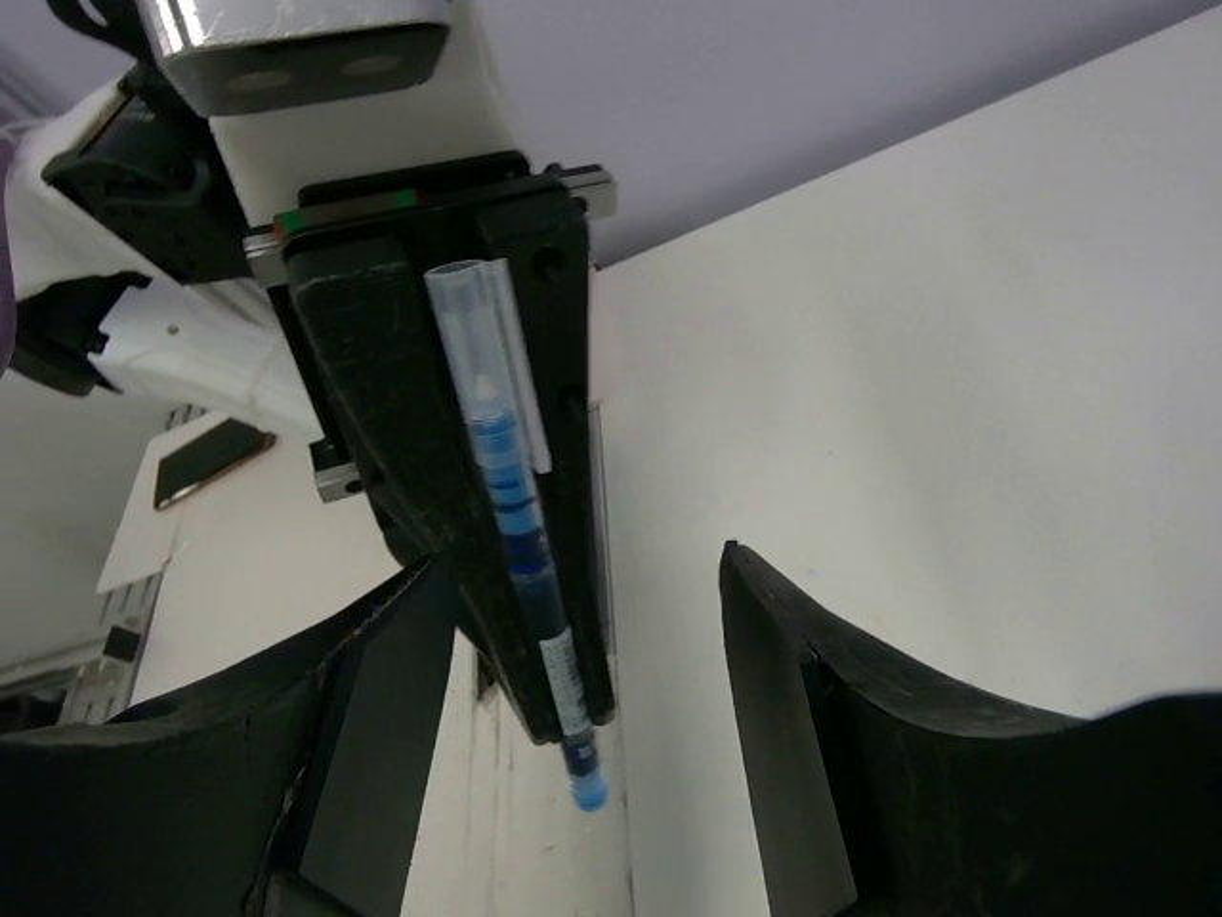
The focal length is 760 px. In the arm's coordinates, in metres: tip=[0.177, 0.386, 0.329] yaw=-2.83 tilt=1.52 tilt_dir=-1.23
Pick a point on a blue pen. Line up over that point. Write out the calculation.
Blue pen: at (468, 291)
Where the gripper would land: (856, 834)
Error right in the picture ≈ -0.009 m
Error up in the picture ≈ 0.044 m
Picture right, in the arm's axes = (cos(yaw), sin(yaw)) = (cos(-2.83), sin(-2.83)) = (-0.952, -0.307)
Picture up, in the arm's axes = (-sin(yaw), cos(yaw)) = (0.307, -0.952)
Move = error right × picture right + error up × picture up = -0.009 × (-0.952, -0.307) + 0.044 × (0.307, -0.952) = (0.022, -0.039) m
Target = tip + move = (0.177, 0.386) + (0.022, -0.039) = (0.199, 0.347) m
Length of the move = √(0.022² + (-0.039)²) = 0.045 m
Lined up before moving (within 0.02 m)? 0.045 ≥ 0.02, so no
